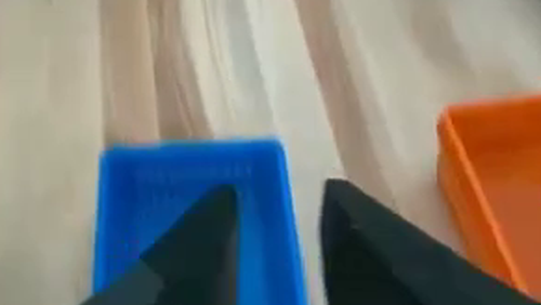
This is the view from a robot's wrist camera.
(1) Guess how far point column 64, row 51 is from the lens.
Solution: 0.492 metres.
(2) Taking depth into account, what's the distance between the blue basket located at column 263, row 261 and point column 506, row 294?
Solution: 0.334 metres.
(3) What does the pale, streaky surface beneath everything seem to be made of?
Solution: Wood or wood-look laminate
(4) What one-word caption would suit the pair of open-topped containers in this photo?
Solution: Baskets
(5) Can you tell how far point column 467, row 39 is from the camera?
Solution: 0.526 metres.
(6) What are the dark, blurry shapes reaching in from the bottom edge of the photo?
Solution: They are the fingers of the gripper.
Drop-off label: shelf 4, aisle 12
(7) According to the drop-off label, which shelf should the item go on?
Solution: Shelf 4
(8) Who is nearer to the camera, the blue basket located at column 263, row 261 or point column 93, row 15?
Solution: The blue basket located at column 263, row 261.
